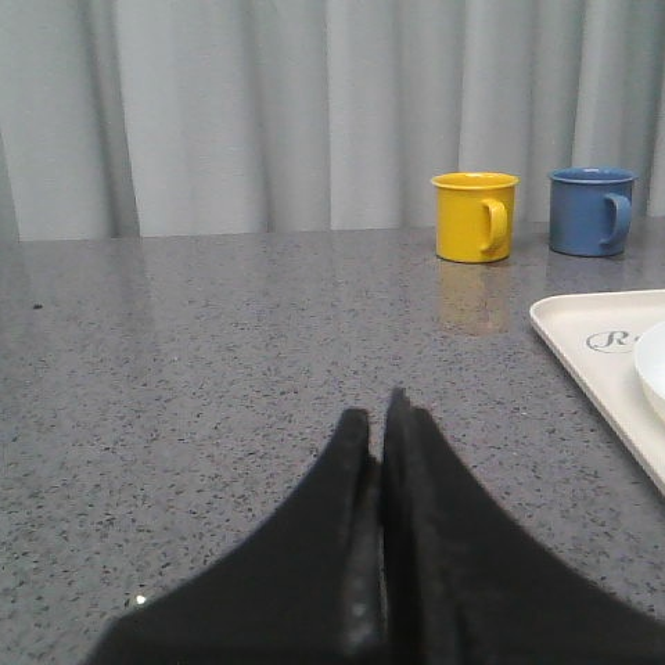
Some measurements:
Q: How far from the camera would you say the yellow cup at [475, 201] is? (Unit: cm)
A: 57.0 cm.
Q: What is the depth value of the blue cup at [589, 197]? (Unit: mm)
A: 587 mm.
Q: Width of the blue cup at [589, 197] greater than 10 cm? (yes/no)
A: No.
